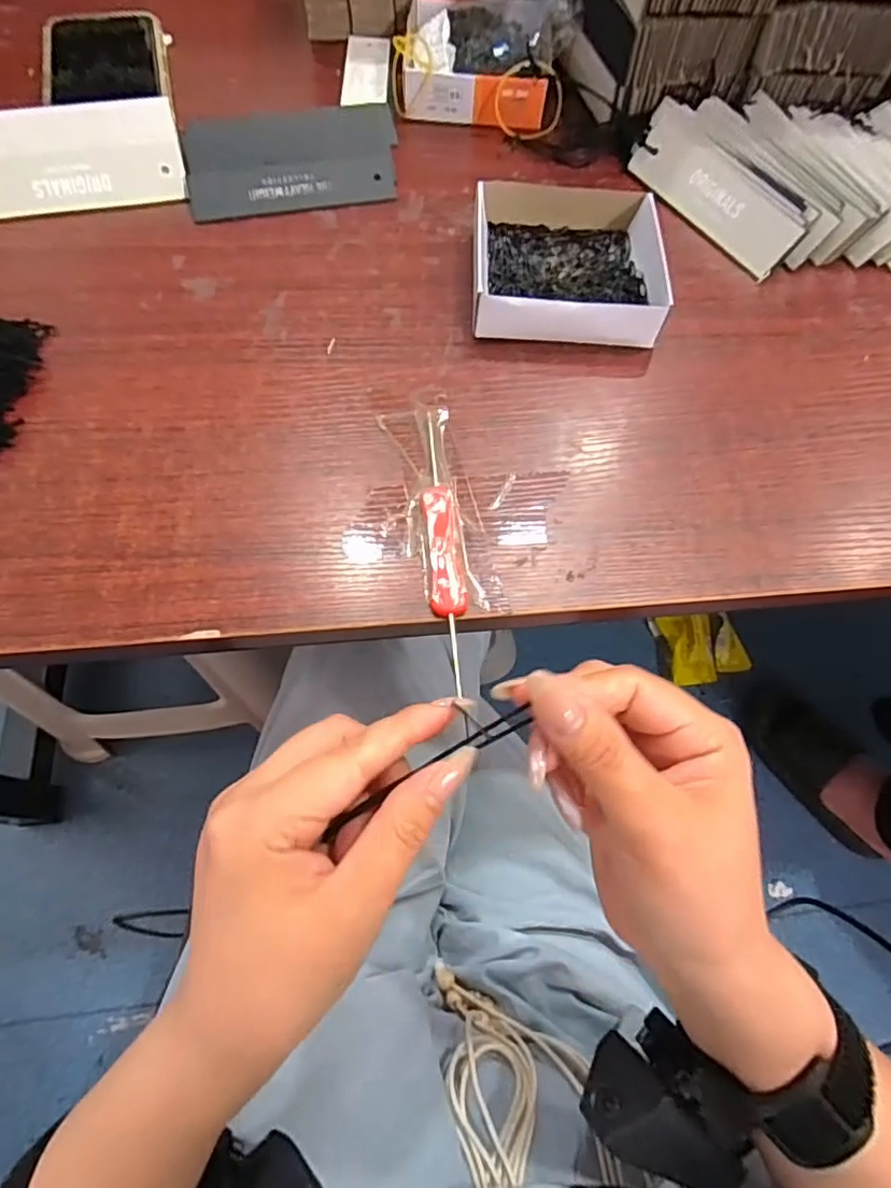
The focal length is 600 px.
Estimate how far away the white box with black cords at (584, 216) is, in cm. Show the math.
Edges: (473, 269), (669, 269)
Actual size ≈ 11.3 cm
Size in pixels = 669 - 473 = 196 px
Depth = focal length × actual size / size in pixels = 600 × 11.3 / 196 = 34.6 cm
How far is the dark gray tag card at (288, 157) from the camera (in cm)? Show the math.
Edges: (185, 168), (395, 144)
Actual size ≈ 13.6 cm
Size in pixels = √((395 - 185)² + (168 - 144)²) = 211 px
Depth = focal length × actual size / size in pixels = 600 × 13.6 / 211 = 38.7 cm
